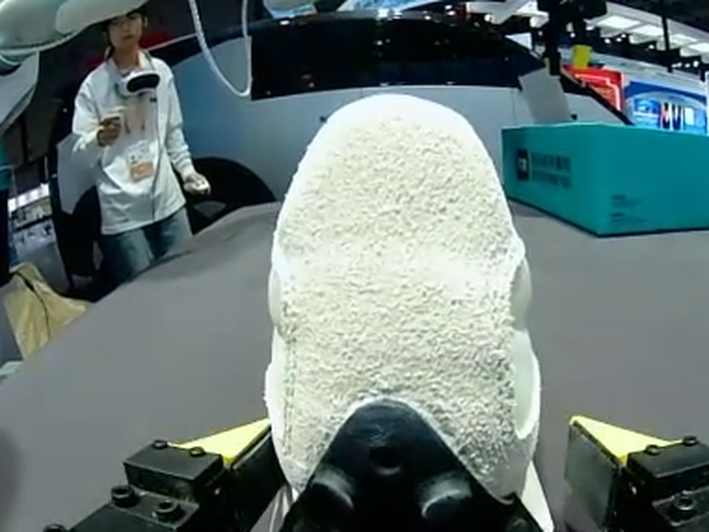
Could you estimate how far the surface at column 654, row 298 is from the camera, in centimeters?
24.0 cm
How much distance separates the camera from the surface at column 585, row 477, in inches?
3.1 in
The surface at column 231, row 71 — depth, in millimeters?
2446 mm
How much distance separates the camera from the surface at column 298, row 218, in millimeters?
74 mm
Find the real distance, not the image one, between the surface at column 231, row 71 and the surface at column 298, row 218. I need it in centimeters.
286.8 cm
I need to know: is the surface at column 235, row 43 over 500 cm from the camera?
no
